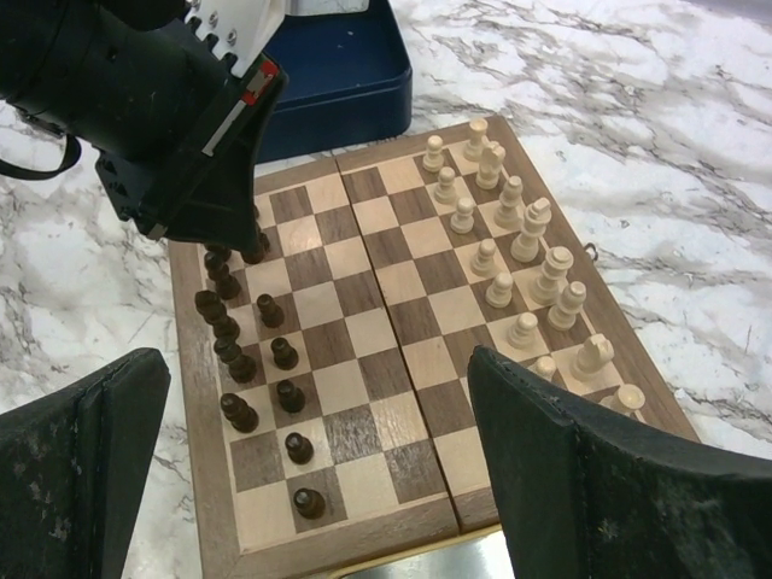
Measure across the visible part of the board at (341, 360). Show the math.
Actual size ≈ 28.6 cm
Opposite edges: (185, 403), (607, 289)
Size in the image = sqrt((607 - 185)^2 + (403 - 289)^2) = 437 px
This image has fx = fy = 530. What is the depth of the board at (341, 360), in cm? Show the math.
Distance from the camera = focal length * actual size / size in the image = 530 * 28.6 / 437 = 34.7 cm
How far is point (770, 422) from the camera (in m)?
0.315
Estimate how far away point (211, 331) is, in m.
0.362
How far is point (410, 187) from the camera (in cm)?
40.2
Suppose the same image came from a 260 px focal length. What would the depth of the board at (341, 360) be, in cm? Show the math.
Distance from the camera = focal length * actual size / size in the image = 260 * 28.6 / 437 = 17.0 cm
